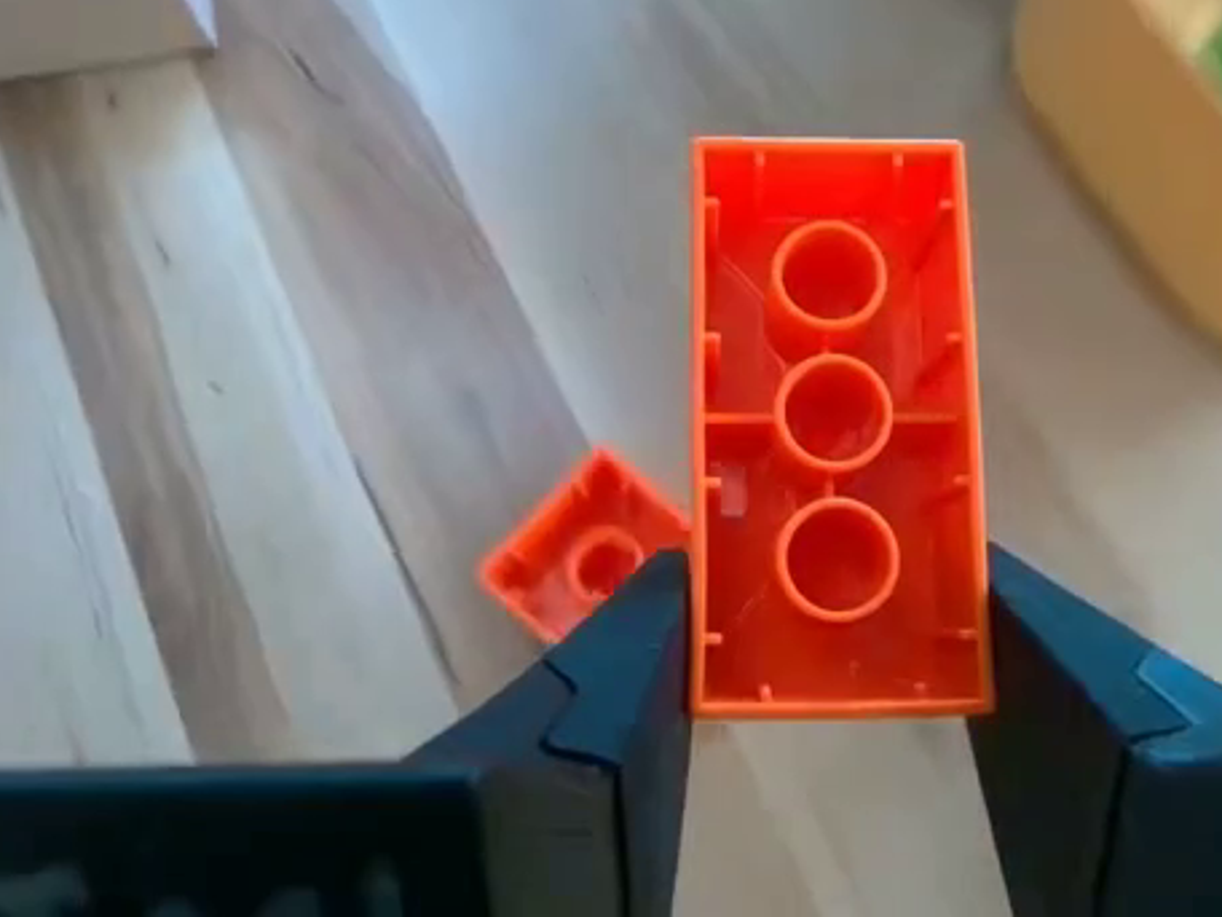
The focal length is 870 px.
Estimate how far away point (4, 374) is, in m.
0.178
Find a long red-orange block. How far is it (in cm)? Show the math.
Location: (837, 540)
Edge pixels: (695, 429), (976, 429)
Size in the image = 976 - 695 = 281 px
Real size ≈ 3.0 cm
Distance = focal length * real size / size in the image = 870 * 3.0 / 281 = 9.3 cm
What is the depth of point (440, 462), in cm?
18.0
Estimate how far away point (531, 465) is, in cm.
18.2
